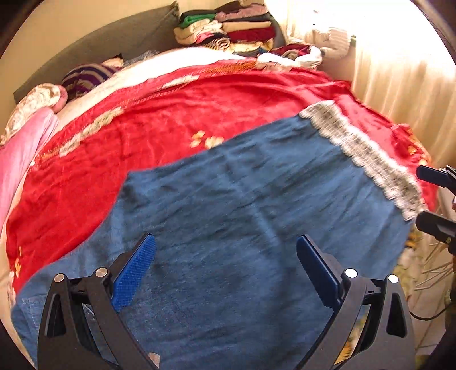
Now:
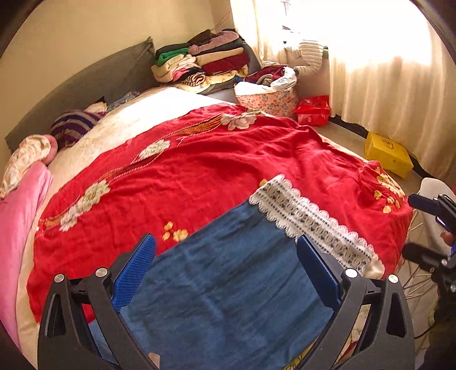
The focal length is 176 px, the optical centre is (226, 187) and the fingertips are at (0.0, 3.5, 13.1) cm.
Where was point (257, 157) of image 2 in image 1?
[298, 91]
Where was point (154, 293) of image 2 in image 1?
[173, 203]
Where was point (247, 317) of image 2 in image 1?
[316, 241]
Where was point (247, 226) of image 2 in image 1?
[301, 136]
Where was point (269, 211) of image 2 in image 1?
[321, 128]
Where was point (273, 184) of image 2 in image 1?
[323, 105]
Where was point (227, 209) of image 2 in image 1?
[274, 120]
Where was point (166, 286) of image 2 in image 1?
[195, 191]
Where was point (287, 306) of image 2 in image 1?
[360, 229]
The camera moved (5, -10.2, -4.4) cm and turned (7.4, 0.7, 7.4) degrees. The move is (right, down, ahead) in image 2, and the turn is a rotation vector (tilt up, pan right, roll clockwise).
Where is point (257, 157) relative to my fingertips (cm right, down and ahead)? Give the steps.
In image 1: (298, 91)
Lens distortion: too large to triangulate
Estimated depth ~ 34.1 cm
Right of the camera ~ 6.2 cm
Down from the camera ~ -5.9 cm
Offset = (right, down, depth) - fingertips = (6.2, -5.9, 34.1) - (0.0, 3.5, 13.1) = (6.2, -9.4, 21.0) cm
Between the fingers? no
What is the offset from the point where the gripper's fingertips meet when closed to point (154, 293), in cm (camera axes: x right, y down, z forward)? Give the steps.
In image 1: (173, 203)
Lens distortion: too large to triangulate
Estimated depth ~ 18.3 cm
Right of the camera ~ -9.3 cm
Down from the camera ~ 13.8 cm
Offset = (right, down, depth) - fingertips = (-9.3, 13.8, 18.3) - (0.0, 3.5, 13.1) = (-9.3, 10.3, 5.2) cm
Between the fingers? no
